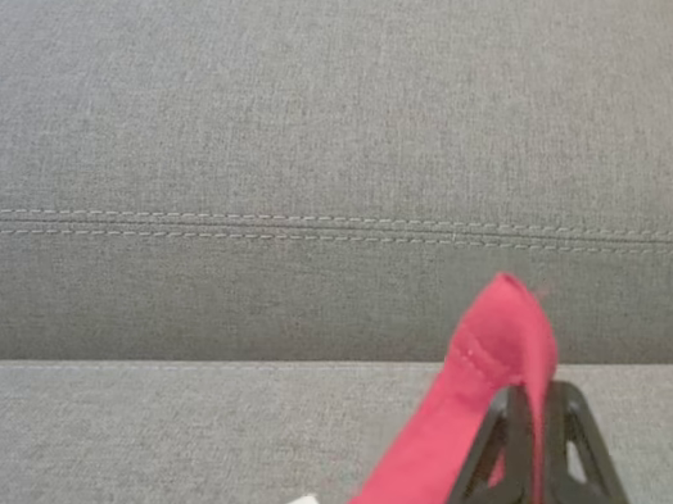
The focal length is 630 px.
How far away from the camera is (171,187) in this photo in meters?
0.327

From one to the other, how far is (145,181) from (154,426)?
151 millimetres

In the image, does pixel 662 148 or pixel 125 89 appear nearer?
pixel 662 148

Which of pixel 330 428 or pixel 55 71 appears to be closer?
pixel 330 428

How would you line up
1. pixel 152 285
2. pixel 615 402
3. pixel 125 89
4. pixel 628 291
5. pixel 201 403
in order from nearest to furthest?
pixel 615 402, pixel 201 403, pixel 628 291, pixel 152 285, pixel 125 89

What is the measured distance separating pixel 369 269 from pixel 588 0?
232mm

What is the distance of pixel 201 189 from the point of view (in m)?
0.324

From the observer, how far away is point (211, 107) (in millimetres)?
347

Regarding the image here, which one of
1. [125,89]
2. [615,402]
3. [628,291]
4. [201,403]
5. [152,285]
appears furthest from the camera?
[125,89]

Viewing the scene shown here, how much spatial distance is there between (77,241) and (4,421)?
0.412 feet

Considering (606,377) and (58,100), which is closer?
(606,377)

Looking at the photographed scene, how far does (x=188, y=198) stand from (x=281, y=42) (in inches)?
4.10

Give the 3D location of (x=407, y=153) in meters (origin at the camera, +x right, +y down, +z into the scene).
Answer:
(0.034, -0.047, 0.313)

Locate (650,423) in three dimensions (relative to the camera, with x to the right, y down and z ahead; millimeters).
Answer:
(98, 54, 182)

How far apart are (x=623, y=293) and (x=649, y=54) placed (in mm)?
157

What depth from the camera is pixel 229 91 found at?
0.351 metres

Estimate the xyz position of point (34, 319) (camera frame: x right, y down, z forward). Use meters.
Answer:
(-0.136, 0.034, 0.343)

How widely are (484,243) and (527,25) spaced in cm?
15.4

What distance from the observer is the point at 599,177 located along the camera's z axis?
29.1 cm

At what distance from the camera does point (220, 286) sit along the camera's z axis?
0.319m

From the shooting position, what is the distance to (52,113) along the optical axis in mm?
361

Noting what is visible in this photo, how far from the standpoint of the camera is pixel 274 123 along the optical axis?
13.17 inches

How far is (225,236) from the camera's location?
315 millimetres
